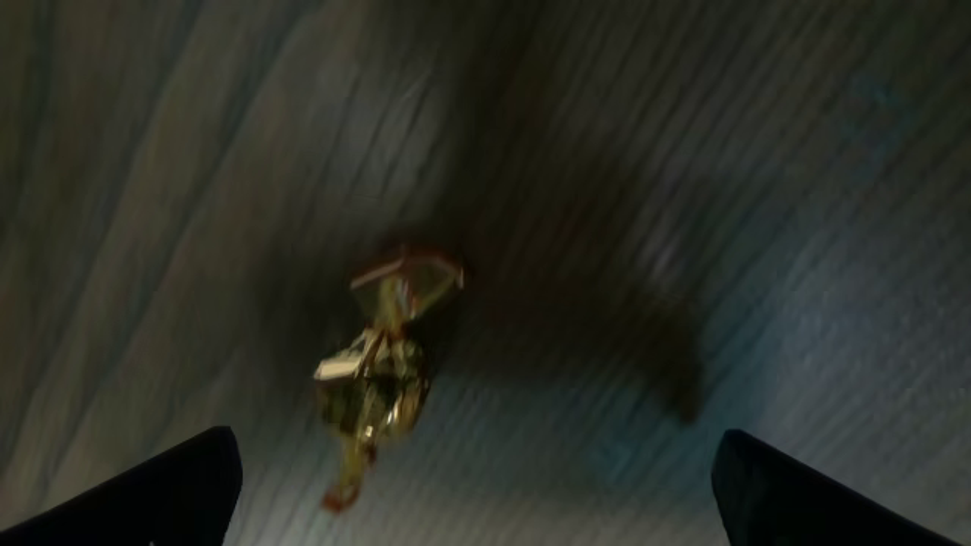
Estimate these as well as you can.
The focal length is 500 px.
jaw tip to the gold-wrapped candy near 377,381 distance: 2.4 centimeters
